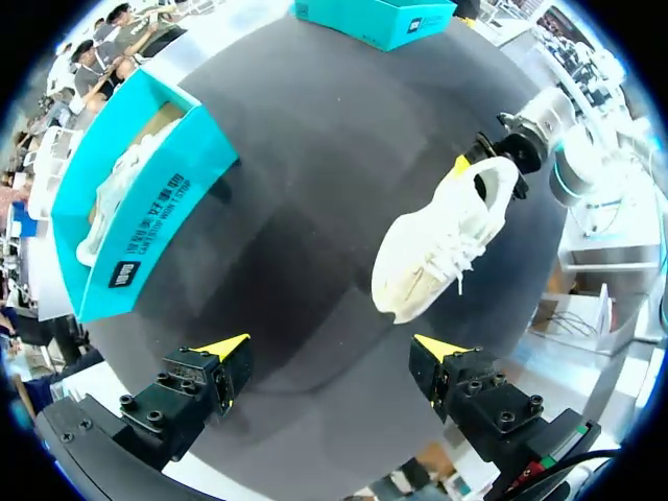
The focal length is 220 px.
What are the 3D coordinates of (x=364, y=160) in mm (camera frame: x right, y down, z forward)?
(50, -149, 321)

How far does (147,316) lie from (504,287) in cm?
67.7

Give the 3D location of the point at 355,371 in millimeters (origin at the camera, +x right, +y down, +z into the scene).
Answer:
(35, 179, 309)

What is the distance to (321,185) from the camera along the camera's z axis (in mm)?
316

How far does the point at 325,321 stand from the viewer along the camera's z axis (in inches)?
12.17

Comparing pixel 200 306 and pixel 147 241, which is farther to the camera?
pixel 200 306

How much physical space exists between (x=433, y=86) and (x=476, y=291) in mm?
433

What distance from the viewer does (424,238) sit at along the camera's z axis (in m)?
0.250

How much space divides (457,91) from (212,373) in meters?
0.605

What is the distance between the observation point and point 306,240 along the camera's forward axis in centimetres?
31.2

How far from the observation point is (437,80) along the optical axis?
13.33 inches

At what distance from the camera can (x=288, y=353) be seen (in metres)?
0.304

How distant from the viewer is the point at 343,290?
1.024 ft

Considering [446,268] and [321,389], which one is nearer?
[446,268]

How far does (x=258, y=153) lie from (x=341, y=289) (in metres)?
0.248

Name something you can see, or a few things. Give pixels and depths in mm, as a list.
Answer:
- shoe (444, 245): 232 mm

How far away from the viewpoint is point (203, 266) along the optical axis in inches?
11.86

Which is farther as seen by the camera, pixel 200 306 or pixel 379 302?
pixel 200 306
